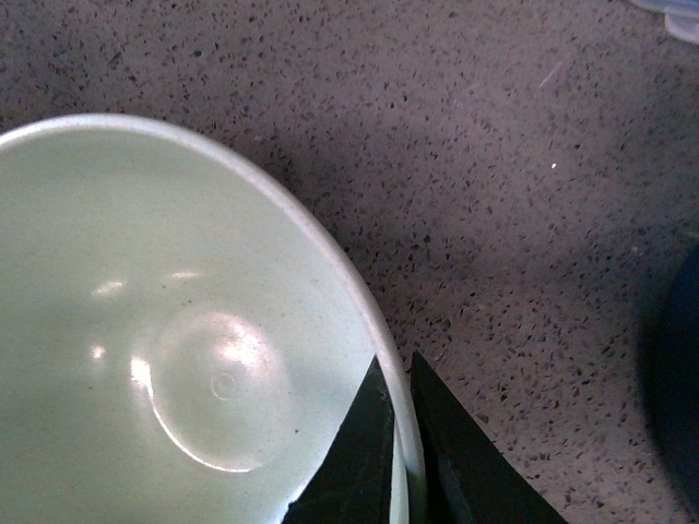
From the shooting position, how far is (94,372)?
135mm

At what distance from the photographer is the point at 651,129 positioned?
0.555ft

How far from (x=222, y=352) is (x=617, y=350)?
0.14 m

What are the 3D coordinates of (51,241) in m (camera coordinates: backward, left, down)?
(-0.116, 0.080, -0.007)

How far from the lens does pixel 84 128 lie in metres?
0.08

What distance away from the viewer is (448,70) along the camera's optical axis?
16.7 centimetres

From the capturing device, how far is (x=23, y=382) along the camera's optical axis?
125 mm

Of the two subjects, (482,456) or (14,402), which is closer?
(482,456)

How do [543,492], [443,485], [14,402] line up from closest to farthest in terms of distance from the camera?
1. [443,485]
2. [14,402]
3. [543,492]

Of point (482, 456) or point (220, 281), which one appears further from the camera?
point (220, 281)

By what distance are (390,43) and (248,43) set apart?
54mm

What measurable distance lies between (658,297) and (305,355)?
0.436 ft

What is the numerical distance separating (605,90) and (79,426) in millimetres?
222

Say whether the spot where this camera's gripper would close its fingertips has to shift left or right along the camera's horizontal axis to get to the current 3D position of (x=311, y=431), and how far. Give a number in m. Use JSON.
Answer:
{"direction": "left", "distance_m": 0.019}

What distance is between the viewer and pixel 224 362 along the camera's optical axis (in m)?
0.14

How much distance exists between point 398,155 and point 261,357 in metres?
0.09

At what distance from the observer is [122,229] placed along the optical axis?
0.394 feet

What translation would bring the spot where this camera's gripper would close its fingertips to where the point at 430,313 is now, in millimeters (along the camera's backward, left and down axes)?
(-55, -21, -6)

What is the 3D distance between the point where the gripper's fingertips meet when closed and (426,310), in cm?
5.9

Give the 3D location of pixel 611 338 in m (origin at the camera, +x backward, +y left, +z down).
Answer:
(-0.158, -0.096, 0.026)

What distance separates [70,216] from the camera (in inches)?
4.42

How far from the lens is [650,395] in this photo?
0.16 metres

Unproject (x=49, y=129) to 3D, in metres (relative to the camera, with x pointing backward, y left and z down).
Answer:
(-0.081, 0.056, -0.026)

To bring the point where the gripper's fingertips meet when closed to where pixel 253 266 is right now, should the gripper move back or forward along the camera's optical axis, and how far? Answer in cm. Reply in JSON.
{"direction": "forward", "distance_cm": 2.4}

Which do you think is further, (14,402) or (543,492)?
(543,492)

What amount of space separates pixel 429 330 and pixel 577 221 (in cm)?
7.0

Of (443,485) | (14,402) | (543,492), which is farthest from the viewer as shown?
(543,492)
